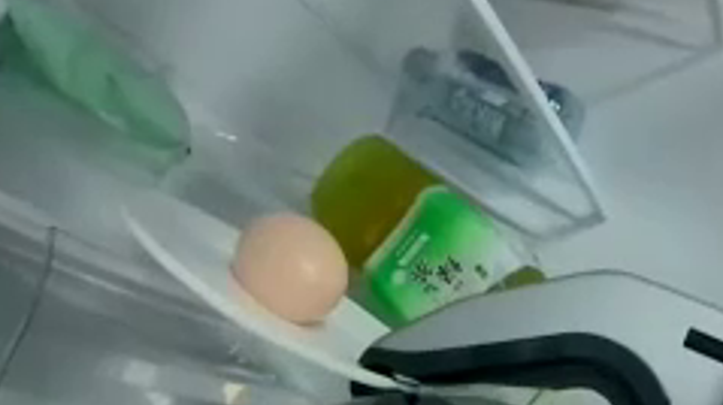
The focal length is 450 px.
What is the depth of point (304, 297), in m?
0.16
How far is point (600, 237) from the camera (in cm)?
36.9
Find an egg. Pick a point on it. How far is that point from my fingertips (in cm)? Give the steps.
Where the fingertips would meet: pixel (449, 375), depth ≈ 11.0 cm
Egg: pixel (291, 270), depth ≈ 16.5 cm
Ahead = object depth - fingertip depth = 16.5 - 11.0 = 5.5 cm
Right of the fingertips ≈ -5.5 cm
Down from the fingertips ≈ -1.4 cm
Straight-line distance = √(ahead² + right² + down²) = √(5.5² + (-5.5)² + (-1.4)²) = 7.9 cm
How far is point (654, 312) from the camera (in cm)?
11.6
